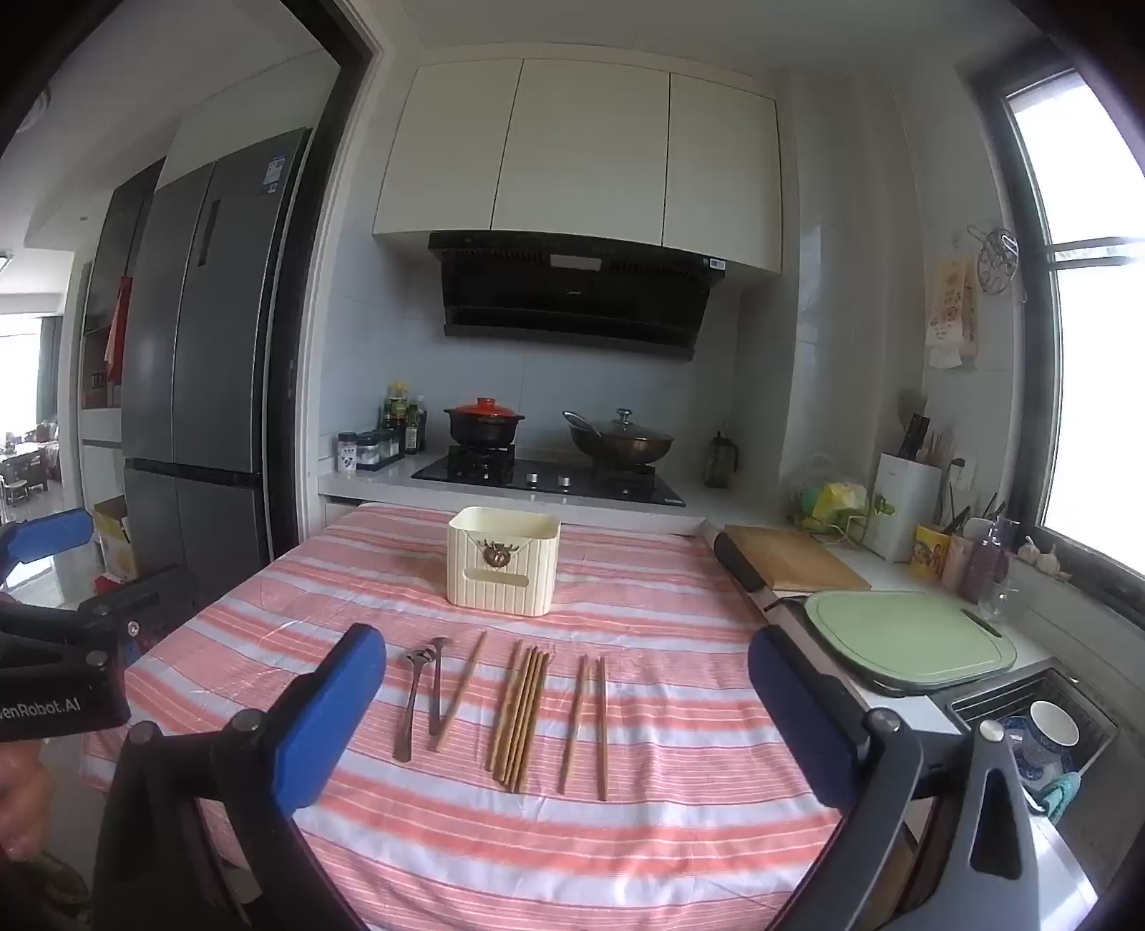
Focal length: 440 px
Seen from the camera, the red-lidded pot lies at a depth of 127 centimeters.
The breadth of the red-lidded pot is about 21 centimeters.
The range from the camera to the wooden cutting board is 75 centimeters.
